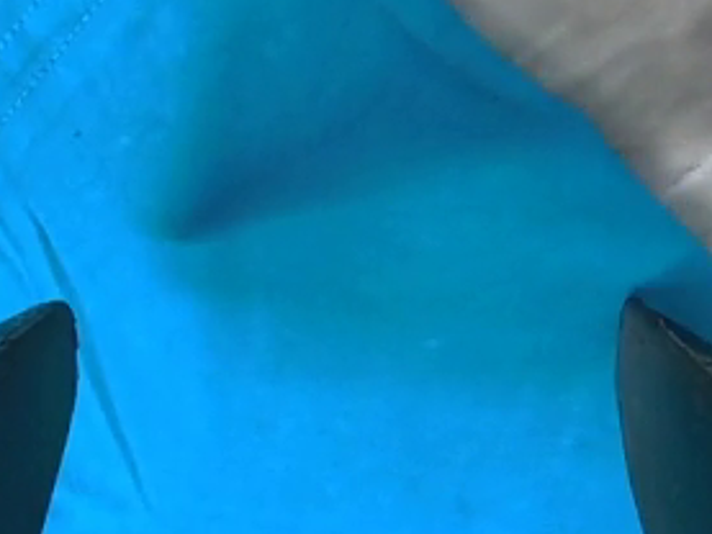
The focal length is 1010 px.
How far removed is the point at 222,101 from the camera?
14.3 cm

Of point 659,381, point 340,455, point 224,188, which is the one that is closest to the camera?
point 659,381

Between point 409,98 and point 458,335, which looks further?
point 458,335

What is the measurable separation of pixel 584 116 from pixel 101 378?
0.103 m

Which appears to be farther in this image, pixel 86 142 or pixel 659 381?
pixel 86 142

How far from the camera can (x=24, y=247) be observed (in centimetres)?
17.3

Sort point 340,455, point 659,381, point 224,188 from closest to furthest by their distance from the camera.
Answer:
point 659,381, point 224,188, point 340,455

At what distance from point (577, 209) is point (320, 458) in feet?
0.238

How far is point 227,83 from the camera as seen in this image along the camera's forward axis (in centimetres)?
14.1

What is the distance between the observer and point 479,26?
5.04 inches

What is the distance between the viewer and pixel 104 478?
0.205 metres

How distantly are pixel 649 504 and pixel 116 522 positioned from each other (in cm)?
12.2

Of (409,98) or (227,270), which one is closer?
(409,98)

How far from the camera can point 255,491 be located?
0.641 ft

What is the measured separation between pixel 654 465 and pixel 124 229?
0.290 feet

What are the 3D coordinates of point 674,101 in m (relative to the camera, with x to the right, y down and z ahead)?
(0.041, -0.021, 0.127)

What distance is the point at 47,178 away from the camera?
0.162m

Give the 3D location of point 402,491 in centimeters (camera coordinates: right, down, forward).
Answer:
(0.8, 4.0, 18.5)

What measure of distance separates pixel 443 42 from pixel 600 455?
7.6cm

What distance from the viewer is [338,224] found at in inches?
5.95

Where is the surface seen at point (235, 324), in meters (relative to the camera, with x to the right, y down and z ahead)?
(-0.020, 0.009, 0.170)

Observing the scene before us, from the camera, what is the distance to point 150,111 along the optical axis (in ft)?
0.484

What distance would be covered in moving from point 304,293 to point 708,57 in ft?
0.235
